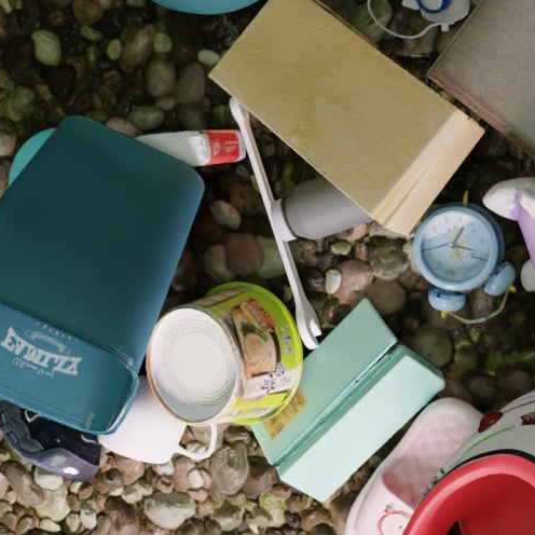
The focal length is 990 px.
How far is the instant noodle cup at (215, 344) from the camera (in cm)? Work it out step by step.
Edges: (145, 359), (303, 359)
True size ≈ 15.8 cm
Size in pixels = 303 - 145 = 158 px
Distance = focal length × true size / size in pixels = 990 × 15.8 / 158 = 99.0 cm
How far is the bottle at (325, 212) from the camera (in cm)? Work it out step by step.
Edges: (287, 238), (365, 212)
True size ≈ 8.3 cm
Size in pixels = √((365 - 287)² + (238 - 212)²) = 82 px
Distance = focal length × true size / size in pixels = 990 × 8.3 / 82 = 100.2 cm
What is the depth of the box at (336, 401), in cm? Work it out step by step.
Edges: (280, 480), (411, 349)
True size ≈ 18.9 cm
Size in pixels = √((411 - 280)² + (480 - 349)²) = 185 px
Distance = focal length × true size / size in pixels = 990 × 18.9 / 185 = 101.1 cm
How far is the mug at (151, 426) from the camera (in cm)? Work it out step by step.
Edges: (133, 400), (213, 452)
True size ≈ 10.0 cm
Size in pixels = √((213 - 133)² + (452 - 400)²) = 95 px
Distance = focal length × true size / size in pixels = 990 × 10.0 / 95 = 104.2 cm
